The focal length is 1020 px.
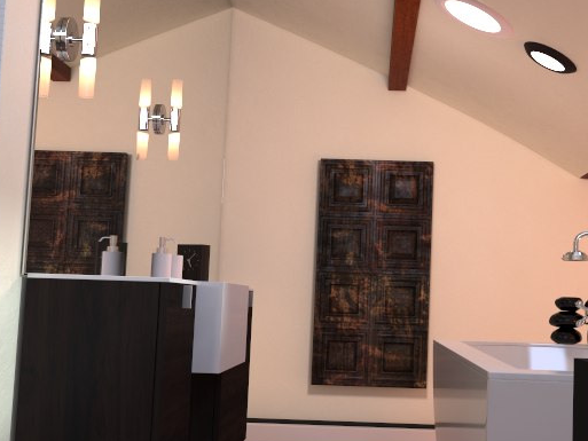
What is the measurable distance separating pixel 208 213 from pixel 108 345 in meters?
2.81

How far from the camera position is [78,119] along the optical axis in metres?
3.02

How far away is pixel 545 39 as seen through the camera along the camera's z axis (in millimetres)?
3904

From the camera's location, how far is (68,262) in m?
2.97

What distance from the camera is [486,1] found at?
12.6ft

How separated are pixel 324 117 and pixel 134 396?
11.5ft

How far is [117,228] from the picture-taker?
351cm

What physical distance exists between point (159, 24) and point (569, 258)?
7.02ft

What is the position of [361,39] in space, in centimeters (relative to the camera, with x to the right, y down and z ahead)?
(36, -96, 534)

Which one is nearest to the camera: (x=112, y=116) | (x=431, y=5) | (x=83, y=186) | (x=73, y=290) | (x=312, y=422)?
(x=73, y=290)

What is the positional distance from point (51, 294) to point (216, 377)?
1.10 meters

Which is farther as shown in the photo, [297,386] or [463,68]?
[297,386]

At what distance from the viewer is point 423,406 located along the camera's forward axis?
5.69 m

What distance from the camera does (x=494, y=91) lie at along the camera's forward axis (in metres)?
5.01

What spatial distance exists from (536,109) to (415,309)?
4.55 ft

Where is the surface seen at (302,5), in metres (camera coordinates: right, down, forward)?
(0.04, -1.11, 5.25)

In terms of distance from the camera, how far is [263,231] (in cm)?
584

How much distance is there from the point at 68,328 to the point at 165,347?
0.83 feet

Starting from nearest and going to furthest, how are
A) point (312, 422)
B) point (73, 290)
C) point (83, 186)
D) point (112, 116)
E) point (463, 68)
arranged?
1. point (73, 290)
2. point (83, 186)
3. point (112, 116)
4. point (463, 68)
5. point (312, 422)

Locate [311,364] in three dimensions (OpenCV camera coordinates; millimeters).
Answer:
(99, 818, 5753)

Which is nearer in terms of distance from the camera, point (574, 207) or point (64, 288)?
point (64, 288)

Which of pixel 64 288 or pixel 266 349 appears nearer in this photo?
pixel 64 288

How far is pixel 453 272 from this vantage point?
573 centimetres
